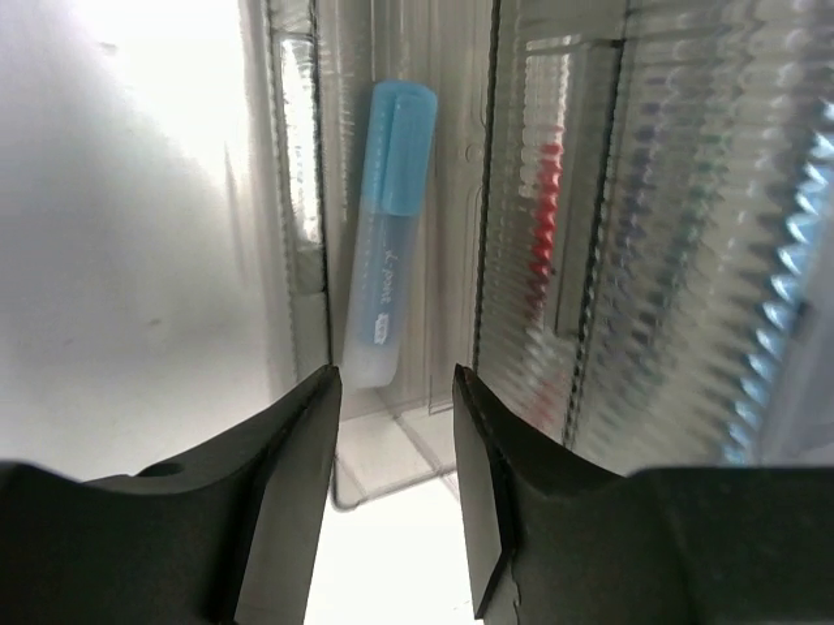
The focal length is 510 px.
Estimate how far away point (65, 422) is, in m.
0.187
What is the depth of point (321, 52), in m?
0.180
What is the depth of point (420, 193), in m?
0.192
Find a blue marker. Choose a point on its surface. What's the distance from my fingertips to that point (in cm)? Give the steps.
Where the fingertips would meet: pixel (395, 377), depth ≈ 14.9 cm
Blue marker: pixel (404, 107), depth ≈ 18.1 cm
Ahead = object depth - fingertip depth = 18.1 - 14.9 = 3.2 cm
Right of the fingertips ≈ 0.2 cm
Down from the fingertips ≈ -9.2 cm
Distance = √(ahead² + right² + down²) = √(3.2² + 0.2² + (-9.2)²) = 9.7 cm
